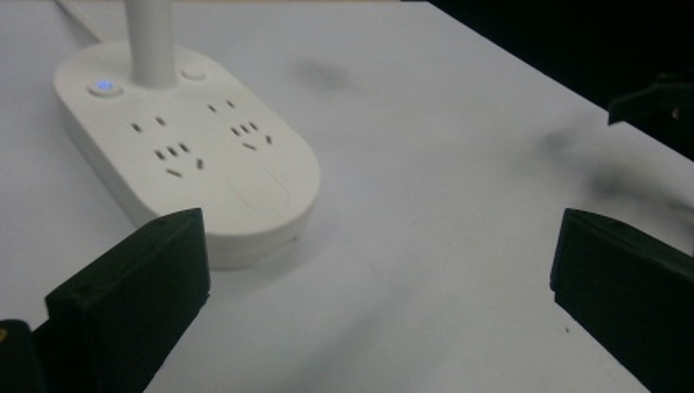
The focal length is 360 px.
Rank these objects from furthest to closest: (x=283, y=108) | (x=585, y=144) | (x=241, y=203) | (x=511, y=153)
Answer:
(x=585, y=144)
(x=511, y=153)
(x=283, y=108)
(x=241, y=203)

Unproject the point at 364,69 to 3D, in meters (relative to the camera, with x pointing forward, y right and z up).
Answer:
(0.378, 0.018, 0.135)

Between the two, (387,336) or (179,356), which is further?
(387,336)

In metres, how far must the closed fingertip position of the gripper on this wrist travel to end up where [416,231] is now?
0.131

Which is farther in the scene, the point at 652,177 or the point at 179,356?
the point at 652,177

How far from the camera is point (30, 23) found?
0.265 meters

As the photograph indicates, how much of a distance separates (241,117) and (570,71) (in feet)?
2.271

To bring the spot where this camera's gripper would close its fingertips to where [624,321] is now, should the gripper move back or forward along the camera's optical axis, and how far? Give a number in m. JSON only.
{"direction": "back", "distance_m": 0.045}

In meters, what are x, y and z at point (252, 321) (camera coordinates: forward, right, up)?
(0.166, -0.044, -0.059)

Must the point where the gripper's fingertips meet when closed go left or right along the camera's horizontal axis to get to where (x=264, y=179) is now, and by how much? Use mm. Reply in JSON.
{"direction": "left", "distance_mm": 53}

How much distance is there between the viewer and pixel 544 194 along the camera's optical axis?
0.316 m

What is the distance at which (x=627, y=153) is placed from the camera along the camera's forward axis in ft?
1.415

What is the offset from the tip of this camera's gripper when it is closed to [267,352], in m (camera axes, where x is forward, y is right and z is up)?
(0.045, -0.045, -0.063)

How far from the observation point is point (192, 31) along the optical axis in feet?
1.072

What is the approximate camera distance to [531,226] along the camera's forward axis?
0.278 metres

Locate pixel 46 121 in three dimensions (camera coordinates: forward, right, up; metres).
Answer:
(0.209, -0.178, 0.044)

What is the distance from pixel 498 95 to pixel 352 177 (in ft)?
0.911

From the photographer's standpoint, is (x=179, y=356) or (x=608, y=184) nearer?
(x=179, y=356)

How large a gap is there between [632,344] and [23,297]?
8.03 inches

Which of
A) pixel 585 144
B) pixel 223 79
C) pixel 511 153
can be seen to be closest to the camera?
pixel 223 79

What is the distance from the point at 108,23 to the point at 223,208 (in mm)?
245

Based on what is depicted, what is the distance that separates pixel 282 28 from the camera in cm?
38.6

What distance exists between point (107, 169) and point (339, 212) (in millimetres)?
128

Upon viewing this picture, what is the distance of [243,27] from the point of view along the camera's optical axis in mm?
363

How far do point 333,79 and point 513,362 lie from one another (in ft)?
0.902

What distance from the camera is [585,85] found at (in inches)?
26.18

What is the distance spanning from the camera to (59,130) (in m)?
0.208
